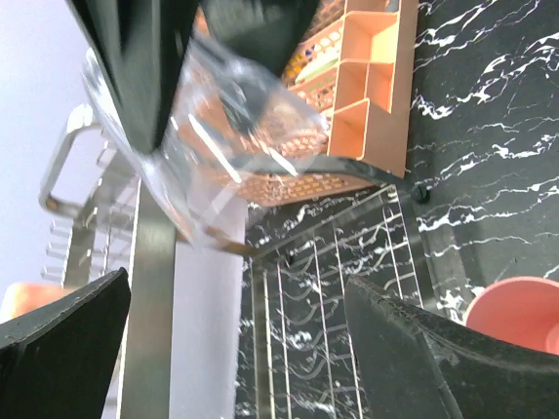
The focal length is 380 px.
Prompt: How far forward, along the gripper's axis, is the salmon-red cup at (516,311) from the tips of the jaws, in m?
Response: 0.074 m

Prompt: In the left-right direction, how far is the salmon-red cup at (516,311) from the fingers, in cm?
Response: right 23.1 cm

